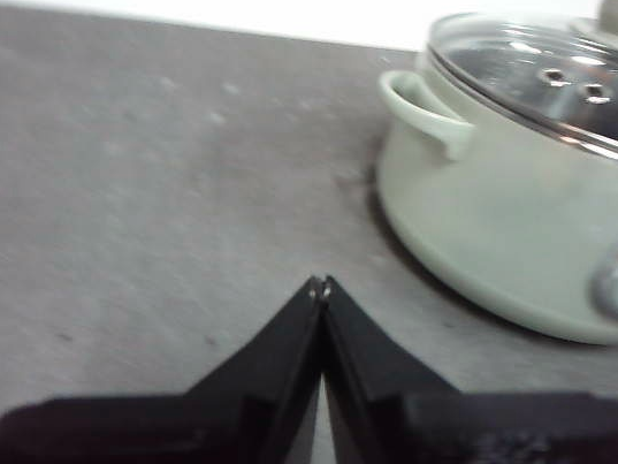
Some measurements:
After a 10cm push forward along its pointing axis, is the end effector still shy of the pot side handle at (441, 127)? yes
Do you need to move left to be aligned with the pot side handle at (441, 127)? no
